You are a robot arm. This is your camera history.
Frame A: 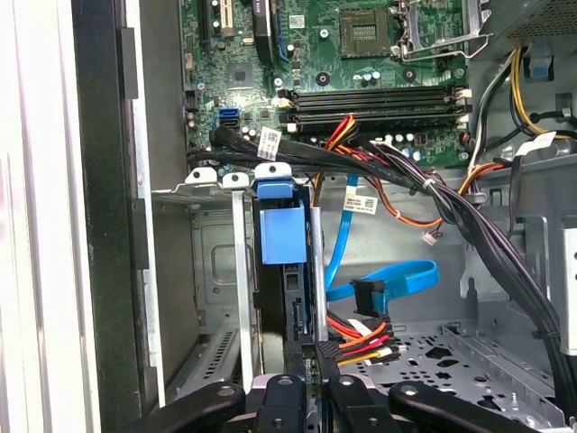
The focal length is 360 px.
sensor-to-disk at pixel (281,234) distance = 17 cm
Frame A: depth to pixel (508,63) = 30 cm
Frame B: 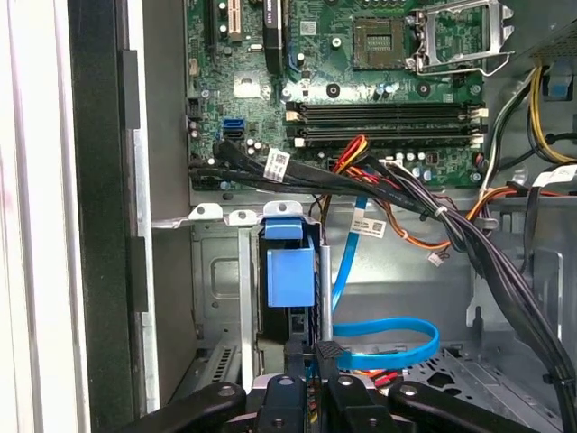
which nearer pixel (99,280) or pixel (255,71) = pixel (99,280)
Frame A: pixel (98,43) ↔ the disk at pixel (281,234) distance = 11 cm
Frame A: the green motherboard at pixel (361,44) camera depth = 31 cm
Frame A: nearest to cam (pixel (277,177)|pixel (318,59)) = pixel (277,177)
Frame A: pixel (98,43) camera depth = 15 cm
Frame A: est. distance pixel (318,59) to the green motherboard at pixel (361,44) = 4 cm
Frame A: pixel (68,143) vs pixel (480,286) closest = pixel (480,286)
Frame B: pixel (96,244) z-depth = 14 cm
